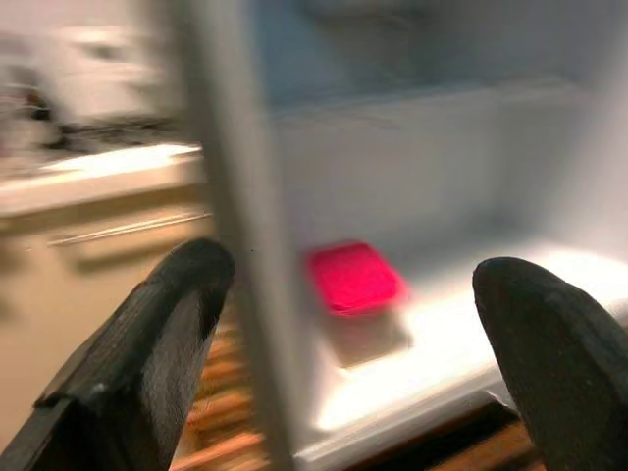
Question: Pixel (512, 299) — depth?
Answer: Approximately 8.4 cm

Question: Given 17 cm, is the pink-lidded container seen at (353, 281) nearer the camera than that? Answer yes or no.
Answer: No

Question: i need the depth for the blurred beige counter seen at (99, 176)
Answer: Approximately 54.6 cm

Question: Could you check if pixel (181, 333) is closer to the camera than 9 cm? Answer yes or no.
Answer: Yes

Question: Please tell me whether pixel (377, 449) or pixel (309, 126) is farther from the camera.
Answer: Pixel (309, 126)

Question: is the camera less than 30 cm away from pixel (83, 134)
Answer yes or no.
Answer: No

